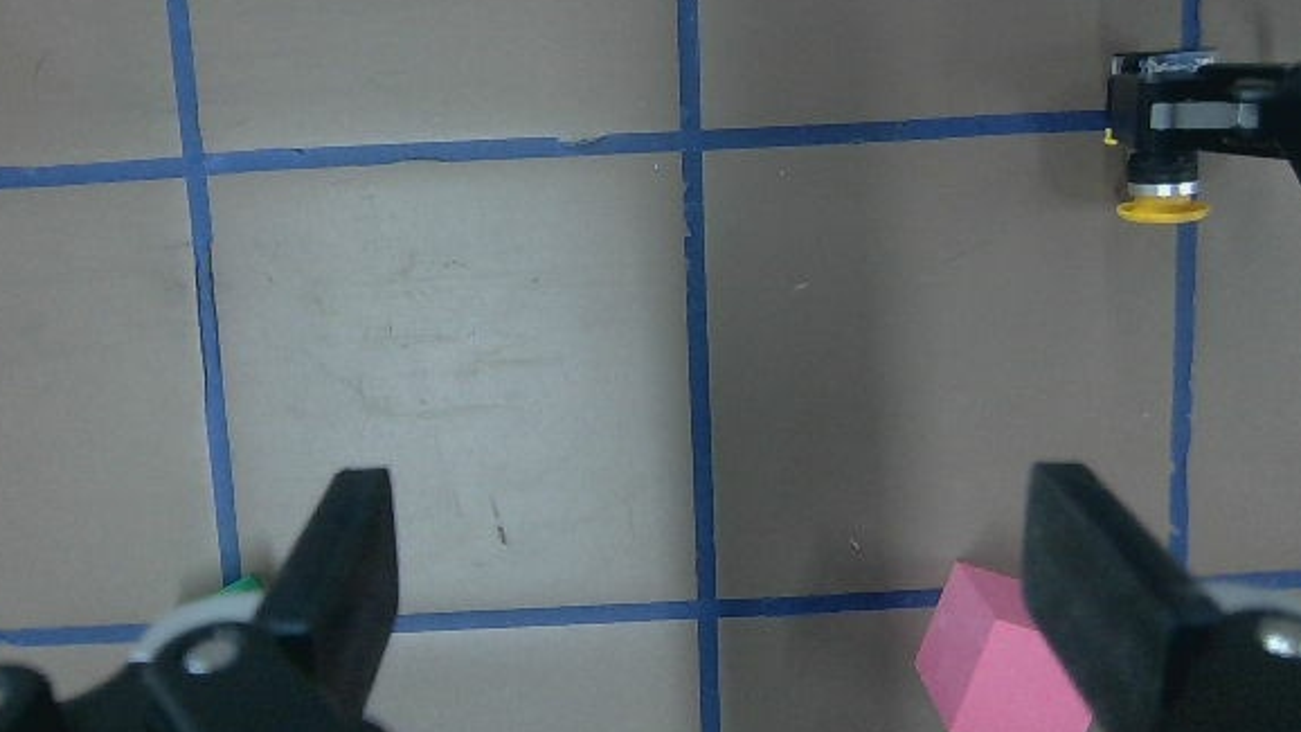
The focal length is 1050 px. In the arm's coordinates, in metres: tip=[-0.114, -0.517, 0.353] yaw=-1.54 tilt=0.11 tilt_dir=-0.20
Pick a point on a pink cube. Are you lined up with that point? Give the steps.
Pink cube: pixel (1002, 692)
Where the gripper would land: (656, 239)
Offset right in the picture ≈ 0.151 m
Offset up in the picture ≈ -0.200 m
Picture right, in the arm's axes = (cos(yaw), sin(yaw)) = (cos(-1.54), sin(-1.54)) = (0.031, -1.000)
Picture up, in the arm's axes = (-sin(yaw), cos(yaw)) = (1.000, 0.031)
Move = offset right · picture right + offset up · picture up = 0.151 · (0.031, -1.000) + (-0.200) · (1.000, 0.031) = (-0.195, -0.157) m
New position = tip + move = (-0.114, -0.517) + (-0.195, -0.157) = (-0.309, -0.674) m
Distance to move = √((-0.195)² + (-0.157)²) = 0.250 m
Lined up (within 0.02 m)? 0.250 ≥ 0.02, so no
